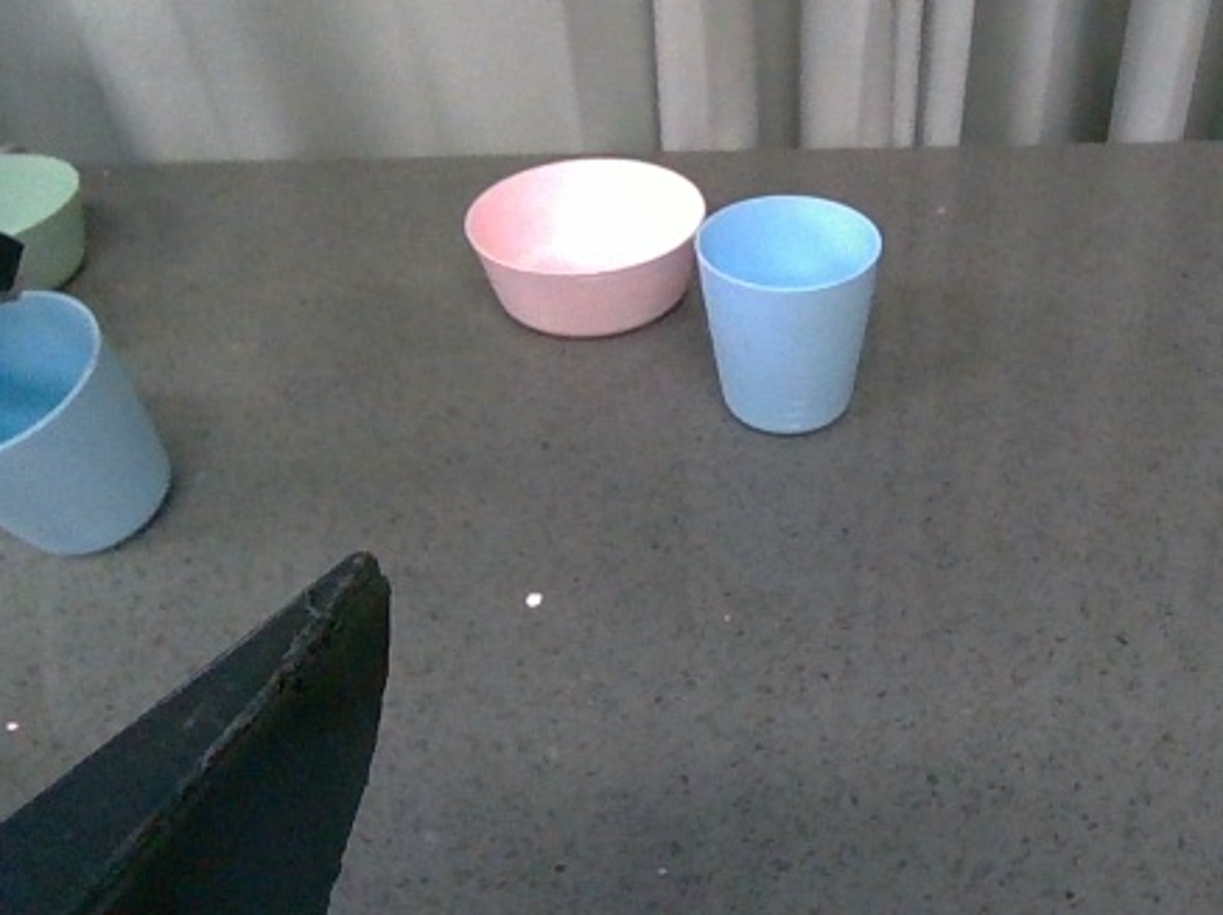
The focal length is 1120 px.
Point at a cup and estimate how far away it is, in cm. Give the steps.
Location: (787, 261)
Edges: (789, 197), (789, 432)
Size in the image = 432 - 197 = 235 px
True size ≈ 10.3 cm
Depth = focal length × true size / size in the image = 1120 × 10.3 / 235 = 49.1 cm
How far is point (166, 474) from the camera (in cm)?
45.4
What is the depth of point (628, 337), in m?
0.55
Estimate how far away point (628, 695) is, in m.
0.37
